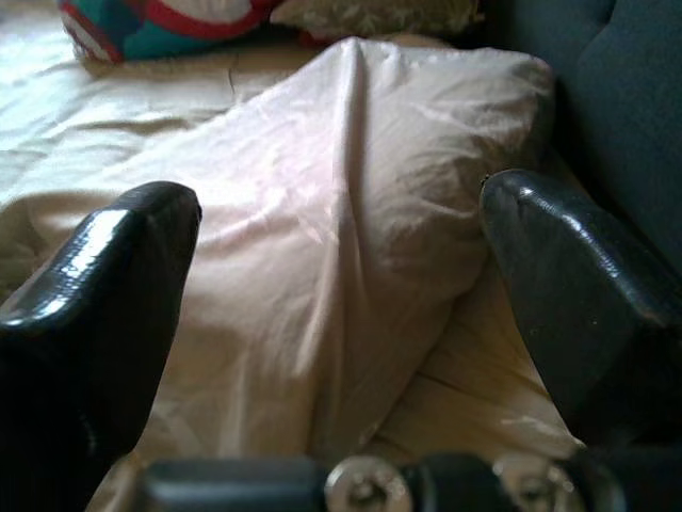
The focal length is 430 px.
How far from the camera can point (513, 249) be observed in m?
0.09

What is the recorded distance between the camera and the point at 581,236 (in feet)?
0.22

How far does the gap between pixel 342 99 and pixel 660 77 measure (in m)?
0.32

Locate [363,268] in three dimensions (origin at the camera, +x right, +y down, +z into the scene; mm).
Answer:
(17, 11, 298)

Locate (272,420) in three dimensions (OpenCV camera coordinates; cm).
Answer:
(-3.9, 9.7, 24.6)

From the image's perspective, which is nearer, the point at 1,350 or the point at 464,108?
the point at 1,350

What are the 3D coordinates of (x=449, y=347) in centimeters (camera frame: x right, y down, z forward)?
(9.5, 8.2, 37.1)

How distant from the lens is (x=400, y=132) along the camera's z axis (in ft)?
1.43

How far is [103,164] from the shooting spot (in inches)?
25.61

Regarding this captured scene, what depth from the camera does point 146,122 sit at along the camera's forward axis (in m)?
0.73

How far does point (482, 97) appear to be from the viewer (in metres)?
0.48

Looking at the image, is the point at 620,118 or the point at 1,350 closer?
the point at 1,350

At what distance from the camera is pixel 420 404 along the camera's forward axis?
33.5 centimetres

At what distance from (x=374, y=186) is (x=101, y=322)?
12.40 inches

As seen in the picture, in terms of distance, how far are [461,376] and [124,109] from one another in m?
0.74

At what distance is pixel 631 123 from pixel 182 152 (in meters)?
0.48

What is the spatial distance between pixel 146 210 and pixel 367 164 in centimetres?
32.7

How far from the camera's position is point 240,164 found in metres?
0.42

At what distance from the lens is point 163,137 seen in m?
0.70

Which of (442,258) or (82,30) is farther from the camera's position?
(82,30)

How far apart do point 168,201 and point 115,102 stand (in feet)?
2.77

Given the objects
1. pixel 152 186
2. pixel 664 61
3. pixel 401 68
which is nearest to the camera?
pixel 152 186

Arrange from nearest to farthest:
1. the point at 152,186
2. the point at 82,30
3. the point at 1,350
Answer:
the point at 1,350
the point at 152,186
the point at 82,30
